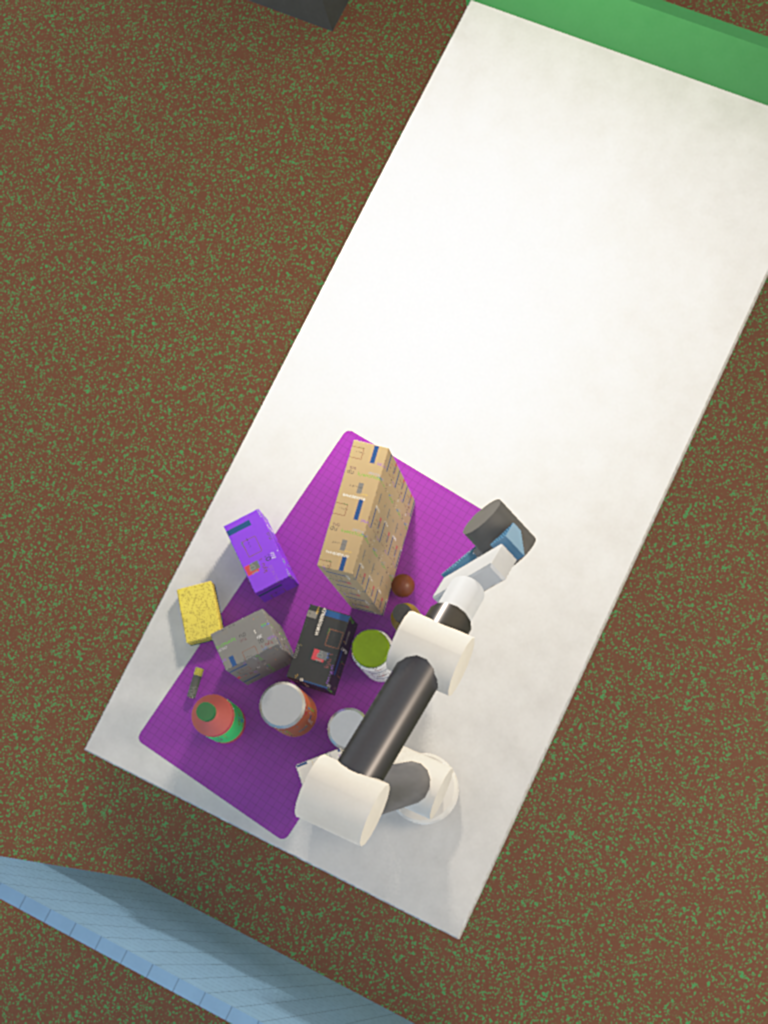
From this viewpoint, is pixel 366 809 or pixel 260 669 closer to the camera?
pixel 366 809

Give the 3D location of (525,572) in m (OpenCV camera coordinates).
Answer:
(0.233, 0.100, 2.758)

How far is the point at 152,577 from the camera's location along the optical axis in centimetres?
357.1

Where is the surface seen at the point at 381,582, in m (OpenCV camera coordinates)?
(-0.004, 0.113, 2.697)

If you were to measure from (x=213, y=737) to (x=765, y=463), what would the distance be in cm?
138.0

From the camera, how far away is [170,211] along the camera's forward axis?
3789 millimetres

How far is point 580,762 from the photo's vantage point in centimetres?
334.0

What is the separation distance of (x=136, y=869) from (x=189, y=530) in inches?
28.16

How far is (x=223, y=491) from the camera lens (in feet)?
9.421

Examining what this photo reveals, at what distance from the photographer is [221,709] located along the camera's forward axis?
2.657 meters

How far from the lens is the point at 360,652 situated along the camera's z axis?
8.620ft

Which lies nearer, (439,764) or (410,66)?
(439,764)

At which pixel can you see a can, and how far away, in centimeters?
(288,709), 264.4 centimeters

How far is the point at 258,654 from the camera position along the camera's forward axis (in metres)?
2.634

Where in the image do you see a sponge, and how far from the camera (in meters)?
(199, 612), 2.793 meters

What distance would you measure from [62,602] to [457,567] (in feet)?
4.694

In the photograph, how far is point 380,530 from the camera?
259.7 centimetres

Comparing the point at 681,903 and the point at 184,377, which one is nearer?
the point at 681,903

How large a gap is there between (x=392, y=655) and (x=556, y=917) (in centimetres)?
126.5
